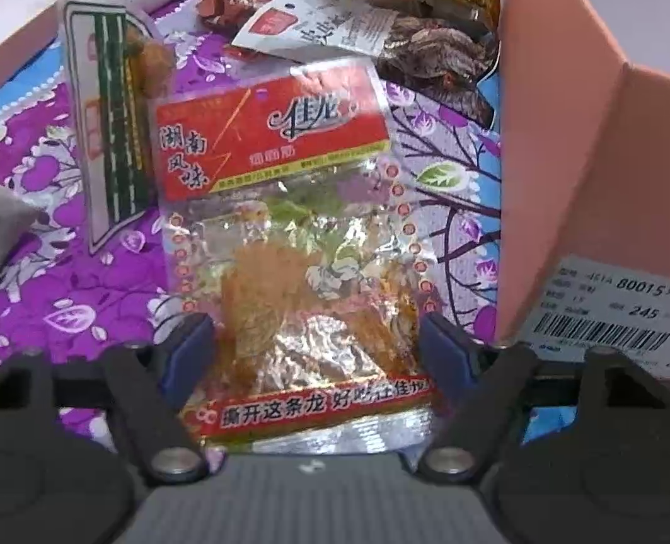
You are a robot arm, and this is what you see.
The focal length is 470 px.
How do pixel [658, 392] and pixel [645, 48] compare, which is closer to the camera?
A) pixel [645, 48]
B) pixel [658, 392]
B)
Camera-to-pixel [367, 235] range?
A) 26 cm
B) 16 cm
C) 41 cm
B)
What is the Euclidean distance between pixel [312, 60] and pixel [367, 235]?
A) 10 cm
B) 30 cm
C) 17 cm
C)
Check: pixel [450, 239] nearer than 8.8 cm to camera?
A) Yes
B) No
B)
how much behind pixel [176, 142] is pixel [312, 60]
A) 20 cm
B) 11 cm
C) 6 cm
B)
Say the depth of pixel [564, 536].
A) 8 cm
B) 1 cm
C) 2 cm
D) 4 cm
D)
